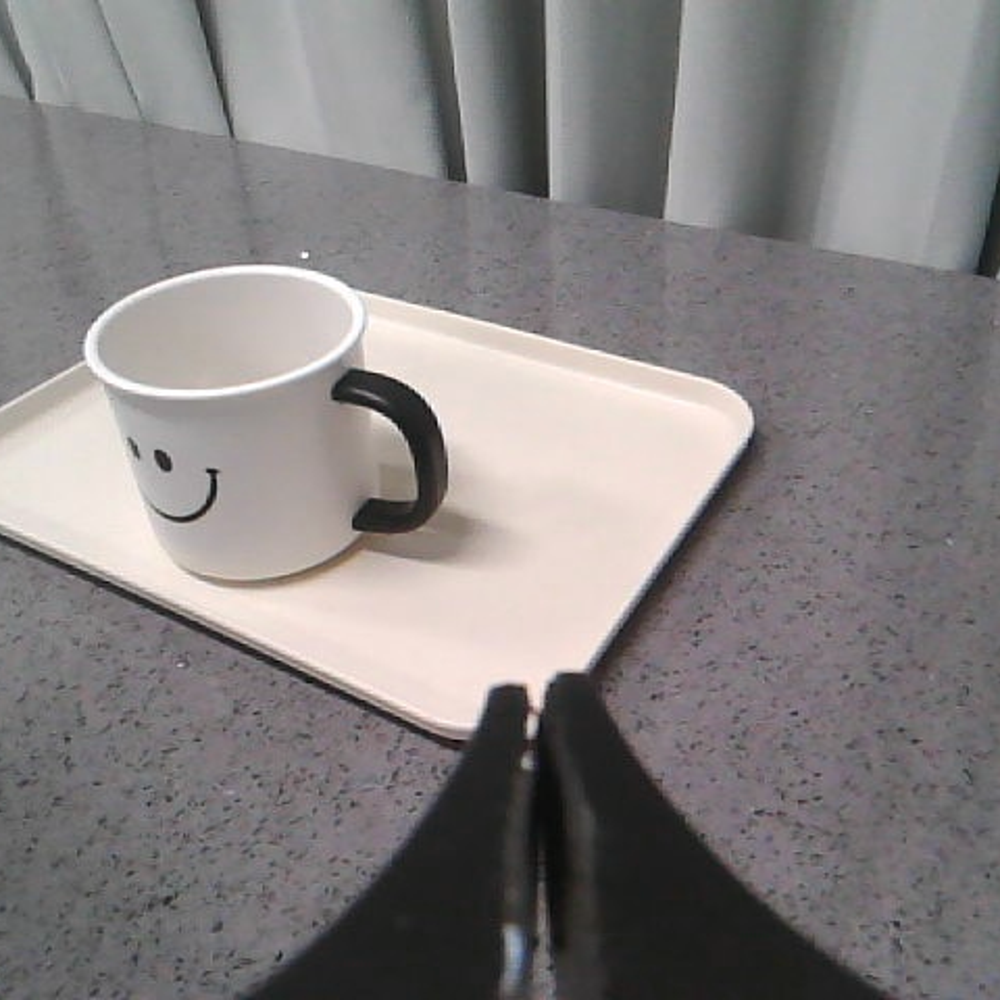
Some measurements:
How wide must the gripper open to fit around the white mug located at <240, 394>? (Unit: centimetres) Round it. Probably around 9 centimetres.
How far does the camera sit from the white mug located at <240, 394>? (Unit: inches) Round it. 13 inches.
